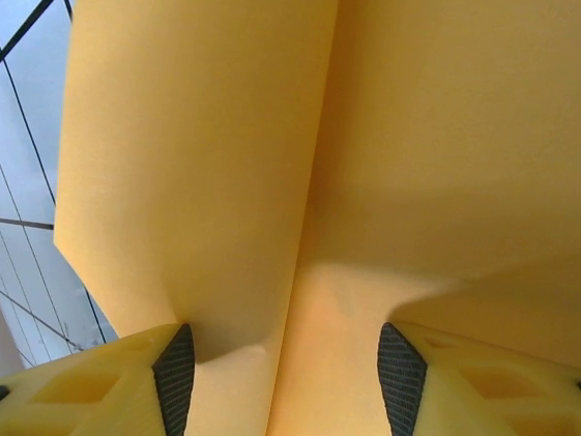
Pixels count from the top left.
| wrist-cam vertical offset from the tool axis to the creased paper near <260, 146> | up 4.2cm |
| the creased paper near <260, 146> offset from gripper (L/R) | left 0.6cm |
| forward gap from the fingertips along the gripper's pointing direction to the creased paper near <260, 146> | 1.5cm |
